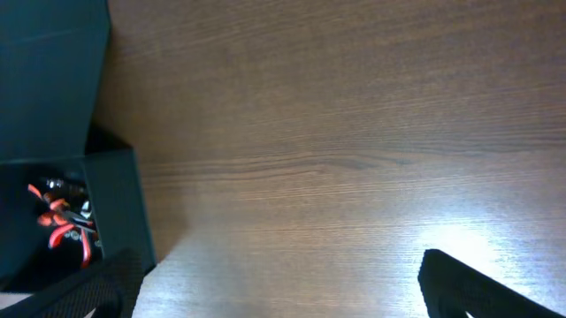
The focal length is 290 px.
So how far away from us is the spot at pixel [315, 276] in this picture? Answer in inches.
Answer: 14.9 in.
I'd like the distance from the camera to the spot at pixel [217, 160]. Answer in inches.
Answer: 14.9 in.
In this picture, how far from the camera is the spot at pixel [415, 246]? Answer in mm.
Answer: 343 mm.
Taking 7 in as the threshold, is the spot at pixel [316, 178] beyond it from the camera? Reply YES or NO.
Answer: YES.
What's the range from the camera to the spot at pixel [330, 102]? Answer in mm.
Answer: 334 mm.
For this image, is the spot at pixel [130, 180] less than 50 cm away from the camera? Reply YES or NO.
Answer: YES.
